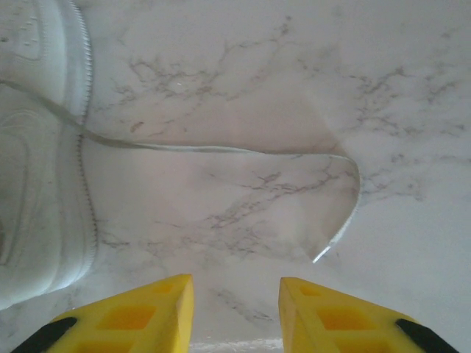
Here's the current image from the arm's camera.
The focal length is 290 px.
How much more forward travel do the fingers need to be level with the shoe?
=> about 115 millimetres
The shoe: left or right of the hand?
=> left
